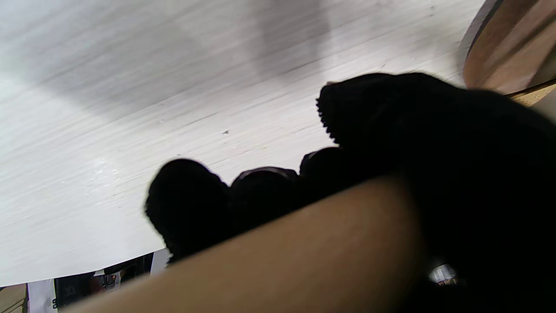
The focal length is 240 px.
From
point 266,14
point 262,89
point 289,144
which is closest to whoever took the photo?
point 266,14

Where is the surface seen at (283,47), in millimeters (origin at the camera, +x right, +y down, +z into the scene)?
(0, -47, 104)

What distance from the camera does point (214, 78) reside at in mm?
109

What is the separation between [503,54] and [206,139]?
0.17 meters

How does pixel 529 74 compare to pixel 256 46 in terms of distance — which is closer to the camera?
pixel 256 46

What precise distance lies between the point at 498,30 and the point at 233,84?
131 mm

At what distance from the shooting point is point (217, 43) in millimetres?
94

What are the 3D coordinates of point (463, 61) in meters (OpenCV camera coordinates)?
(0.109, -0.057, 0.143)

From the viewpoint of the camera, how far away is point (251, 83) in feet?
0.39

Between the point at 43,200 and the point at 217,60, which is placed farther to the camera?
the point at 43,200

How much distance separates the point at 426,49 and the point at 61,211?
0.29 meters

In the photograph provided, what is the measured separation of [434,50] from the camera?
0.420 feet

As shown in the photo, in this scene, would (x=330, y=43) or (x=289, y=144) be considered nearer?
(x=330, y=43)

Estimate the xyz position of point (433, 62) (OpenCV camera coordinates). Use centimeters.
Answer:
(8.7, -5.3, 13.7)

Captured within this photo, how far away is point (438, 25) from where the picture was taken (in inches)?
4.48

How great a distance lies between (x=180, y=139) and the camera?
14.6 centimetres

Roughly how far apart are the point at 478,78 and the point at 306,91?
9.9cm

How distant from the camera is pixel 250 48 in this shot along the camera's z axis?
0.10 metres

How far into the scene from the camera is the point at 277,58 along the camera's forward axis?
0.357 ft

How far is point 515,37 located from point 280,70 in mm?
115

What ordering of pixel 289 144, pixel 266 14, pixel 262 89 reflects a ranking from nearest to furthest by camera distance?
pixel 266 14
pixel 262 89
pixel 289 144

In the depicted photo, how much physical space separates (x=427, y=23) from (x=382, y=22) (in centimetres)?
2.5

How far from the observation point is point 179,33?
8.6 cm
